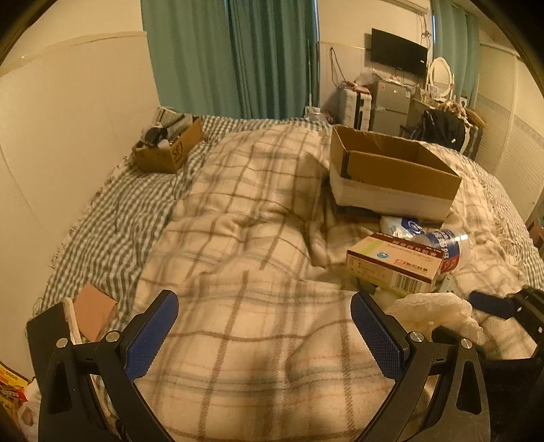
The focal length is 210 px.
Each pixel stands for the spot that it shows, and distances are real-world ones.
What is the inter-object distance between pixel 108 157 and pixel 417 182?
791 millimetres

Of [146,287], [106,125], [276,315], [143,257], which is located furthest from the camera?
[106,125]

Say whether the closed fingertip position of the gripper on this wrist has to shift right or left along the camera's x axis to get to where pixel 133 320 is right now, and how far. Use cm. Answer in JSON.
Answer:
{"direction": "left", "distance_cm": 5.7}

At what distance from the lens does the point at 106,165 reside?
50.1cm

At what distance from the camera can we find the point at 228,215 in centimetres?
30.0

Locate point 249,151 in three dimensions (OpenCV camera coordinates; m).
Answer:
(-0.031, -0.176, 0.432)

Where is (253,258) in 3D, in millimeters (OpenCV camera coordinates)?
(-12, 31, 250)

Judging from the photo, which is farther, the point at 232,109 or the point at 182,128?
the point at 232,109

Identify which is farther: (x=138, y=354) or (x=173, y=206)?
(x=173, y=206)

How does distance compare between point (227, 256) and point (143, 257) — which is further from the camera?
point (143, 257)

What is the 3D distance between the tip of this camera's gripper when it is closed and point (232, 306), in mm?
69

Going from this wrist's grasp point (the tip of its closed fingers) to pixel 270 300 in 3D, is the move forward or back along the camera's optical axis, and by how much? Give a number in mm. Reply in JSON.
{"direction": "forward", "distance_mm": 66}

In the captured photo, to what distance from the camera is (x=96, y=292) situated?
0.31 m

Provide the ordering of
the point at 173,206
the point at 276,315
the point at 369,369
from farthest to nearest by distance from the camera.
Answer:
the point at 173,206
the point at 276,315
the point at 369,369

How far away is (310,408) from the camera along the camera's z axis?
0.321 feet

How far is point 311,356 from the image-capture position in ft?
0.44

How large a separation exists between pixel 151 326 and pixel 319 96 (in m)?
2.54

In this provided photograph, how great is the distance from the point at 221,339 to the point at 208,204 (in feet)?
0.76

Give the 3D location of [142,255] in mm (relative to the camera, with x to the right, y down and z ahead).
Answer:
(-231, 43, 350)

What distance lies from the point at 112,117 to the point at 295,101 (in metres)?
2.13

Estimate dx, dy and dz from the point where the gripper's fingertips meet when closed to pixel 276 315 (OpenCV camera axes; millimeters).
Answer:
(12, 42, 54)

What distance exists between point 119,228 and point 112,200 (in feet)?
0.40

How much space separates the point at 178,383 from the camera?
0.12 m

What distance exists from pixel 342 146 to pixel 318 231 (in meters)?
0.13

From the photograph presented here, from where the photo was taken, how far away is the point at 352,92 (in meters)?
1.50

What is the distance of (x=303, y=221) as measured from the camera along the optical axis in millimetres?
338

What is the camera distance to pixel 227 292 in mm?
197
